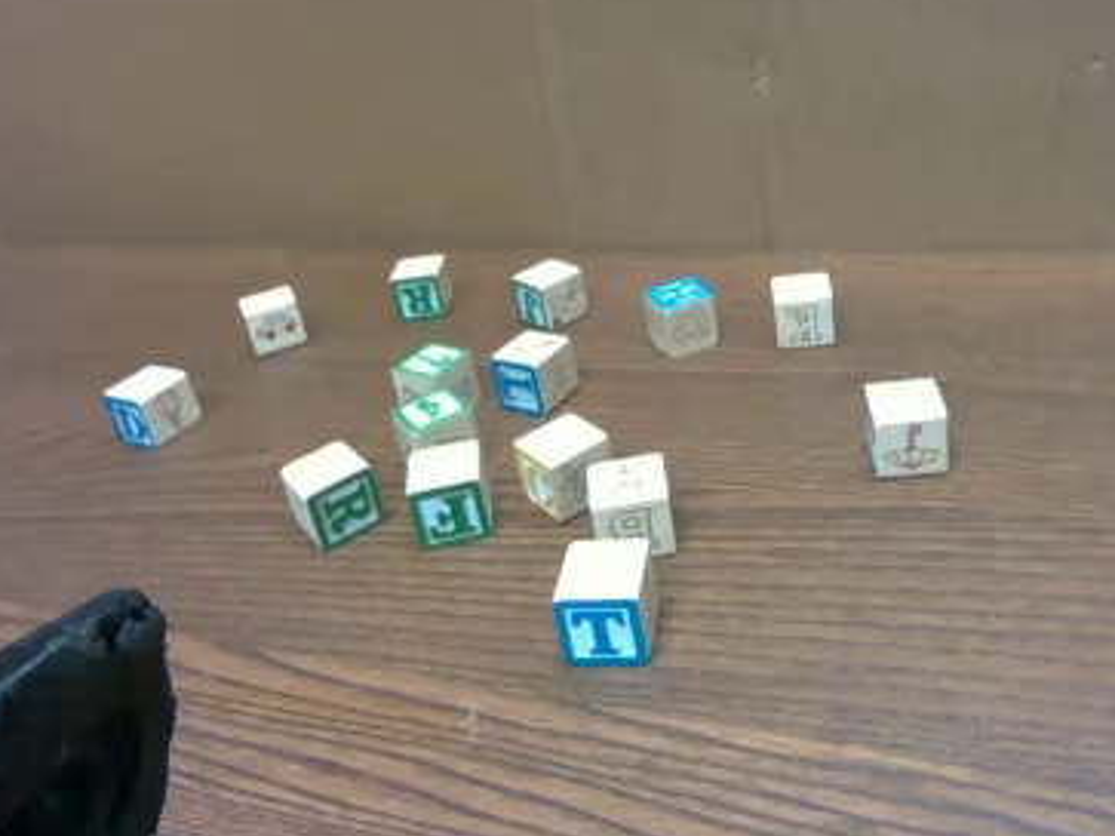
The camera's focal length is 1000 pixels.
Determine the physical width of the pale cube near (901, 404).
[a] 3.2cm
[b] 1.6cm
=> a
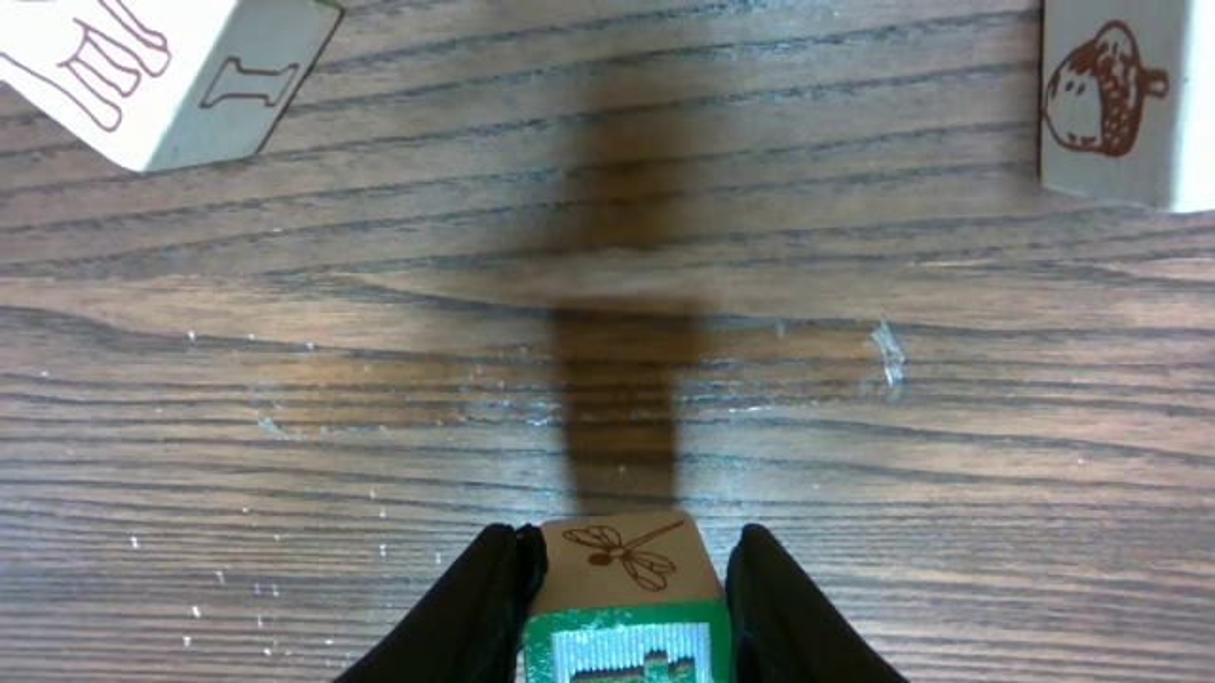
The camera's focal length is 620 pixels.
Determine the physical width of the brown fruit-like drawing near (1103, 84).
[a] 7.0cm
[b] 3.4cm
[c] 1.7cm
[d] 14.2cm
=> c
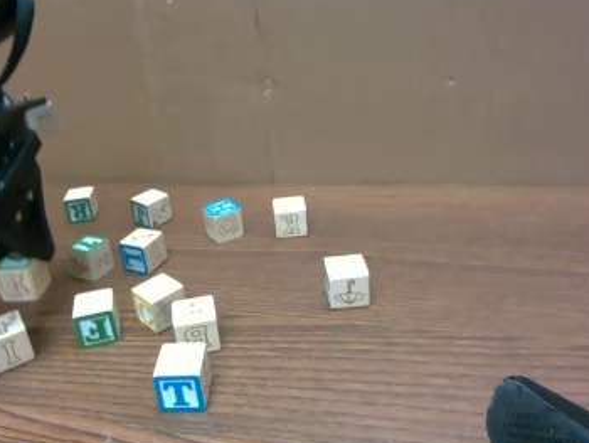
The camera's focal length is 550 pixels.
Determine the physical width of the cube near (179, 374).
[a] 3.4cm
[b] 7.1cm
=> a
